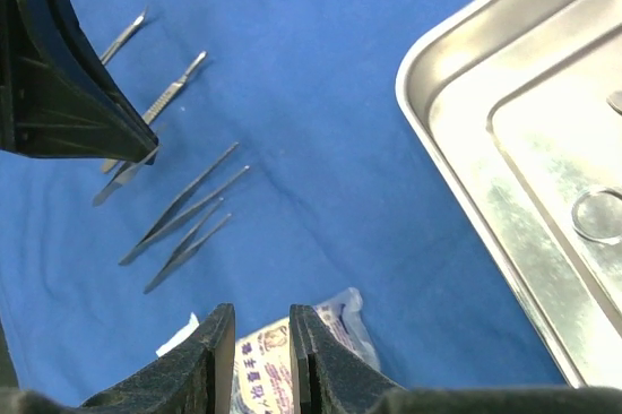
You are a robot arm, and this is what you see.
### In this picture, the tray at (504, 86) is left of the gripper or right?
right

